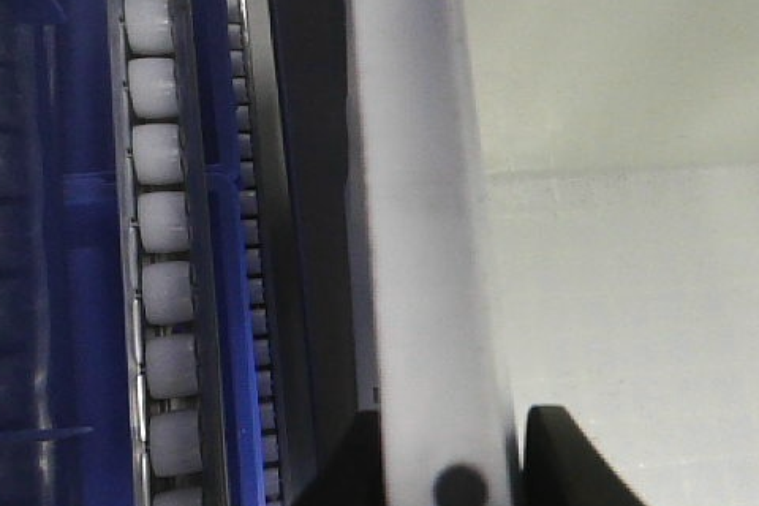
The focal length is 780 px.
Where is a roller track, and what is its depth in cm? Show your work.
Position in the image: (165, 286)
Edge pixels: (124, 273), (212, 268)
Span in pixels = sqrt((212 - 124)**2 + (273 - 268)**2) = 88 px
True span ~ 4.4 cm
Distance from the camera = focal length * true span / span in pixels = 780 * 4.4 / 88 = 39.0 cm
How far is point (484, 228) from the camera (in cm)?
9.9
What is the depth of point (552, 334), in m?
0.315
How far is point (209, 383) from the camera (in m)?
0.357
